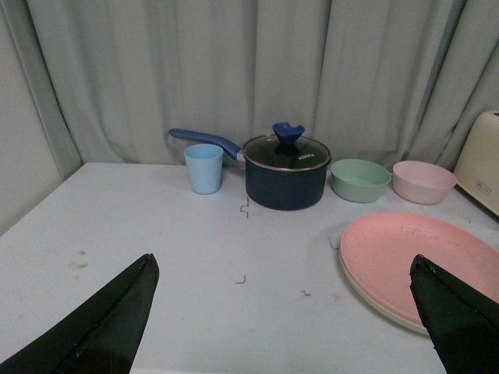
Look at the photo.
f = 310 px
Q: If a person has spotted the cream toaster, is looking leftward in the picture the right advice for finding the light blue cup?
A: yes
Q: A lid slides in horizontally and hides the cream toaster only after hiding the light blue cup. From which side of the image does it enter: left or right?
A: left
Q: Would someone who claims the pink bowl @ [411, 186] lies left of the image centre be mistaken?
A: yes
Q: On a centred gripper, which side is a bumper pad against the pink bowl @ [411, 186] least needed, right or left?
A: left
